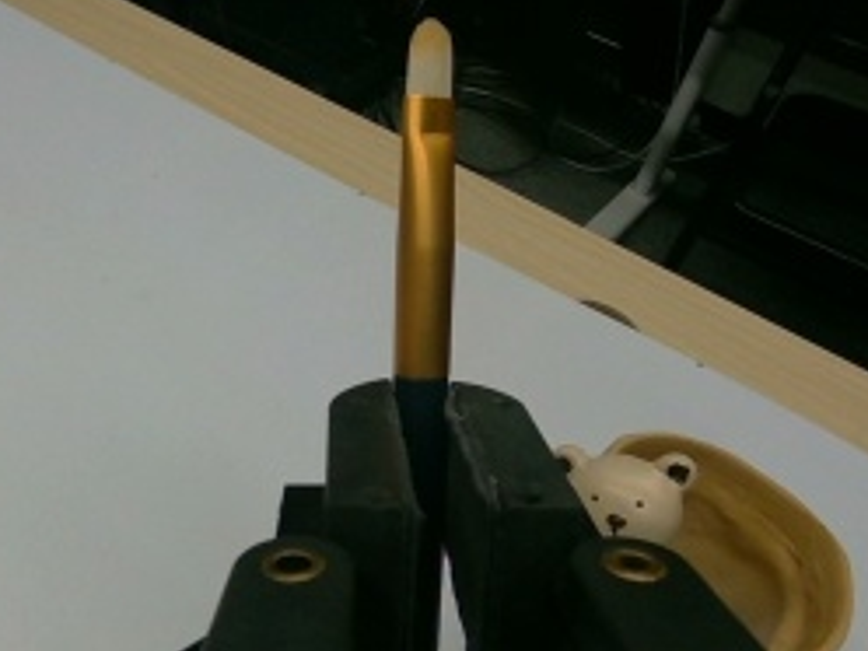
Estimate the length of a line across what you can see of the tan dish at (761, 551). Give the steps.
Real size ~ 8.1 cm
Edge pixels: (611, 449), (849, 626)
Size in pixels = sqrt((849 - 611)**2 + (626 - 449)**2) = 297 px
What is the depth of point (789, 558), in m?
0.225
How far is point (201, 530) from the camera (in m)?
0.277
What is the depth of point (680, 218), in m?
1.708
